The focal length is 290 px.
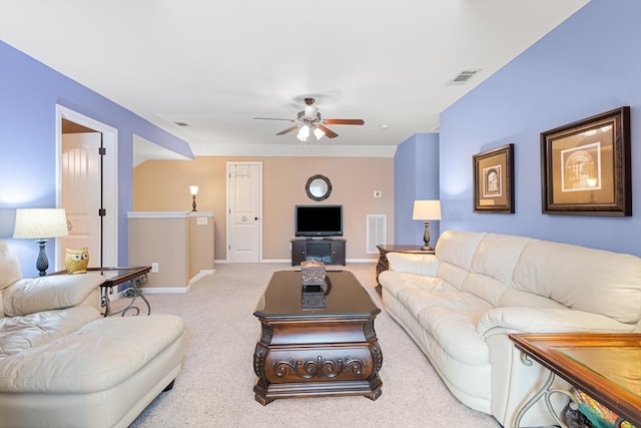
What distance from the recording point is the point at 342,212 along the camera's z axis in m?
6.39

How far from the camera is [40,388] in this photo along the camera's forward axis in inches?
51.3

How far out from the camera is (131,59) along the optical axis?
2705 millimetres

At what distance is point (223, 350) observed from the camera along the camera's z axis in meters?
2.49

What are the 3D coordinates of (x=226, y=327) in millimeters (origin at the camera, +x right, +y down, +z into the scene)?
(-961, 1161, 3000)

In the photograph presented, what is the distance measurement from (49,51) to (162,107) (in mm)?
1447

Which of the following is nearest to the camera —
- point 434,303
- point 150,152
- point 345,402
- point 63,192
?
point 345,402

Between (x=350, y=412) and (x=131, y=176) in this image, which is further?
(x=131, y=176)

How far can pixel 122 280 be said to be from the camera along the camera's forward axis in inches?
104

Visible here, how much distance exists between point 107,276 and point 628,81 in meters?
4.24

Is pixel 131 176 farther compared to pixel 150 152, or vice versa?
pixel 150 152

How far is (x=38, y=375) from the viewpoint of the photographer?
51.6 inches

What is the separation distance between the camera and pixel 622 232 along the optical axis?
1.79 metres

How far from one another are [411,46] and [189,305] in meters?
3.75

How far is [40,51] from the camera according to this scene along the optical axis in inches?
101

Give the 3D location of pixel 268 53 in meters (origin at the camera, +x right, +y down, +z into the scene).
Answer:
(-0.46, -1.43, 2.61)

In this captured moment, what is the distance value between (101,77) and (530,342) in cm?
417

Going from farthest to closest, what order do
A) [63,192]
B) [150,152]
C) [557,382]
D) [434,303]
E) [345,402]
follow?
[150,152] > [63,192] > [434,303] > [345,402] > [557,382]

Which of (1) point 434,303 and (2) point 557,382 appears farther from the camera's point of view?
(1) point 434,303

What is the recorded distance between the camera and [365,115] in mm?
4371

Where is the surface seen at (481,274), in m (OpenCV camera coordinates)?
(1.41, 0.53, 2.57)

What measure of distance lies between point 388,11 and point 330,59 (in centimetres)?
78

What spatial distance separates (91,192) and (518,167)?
191 inches
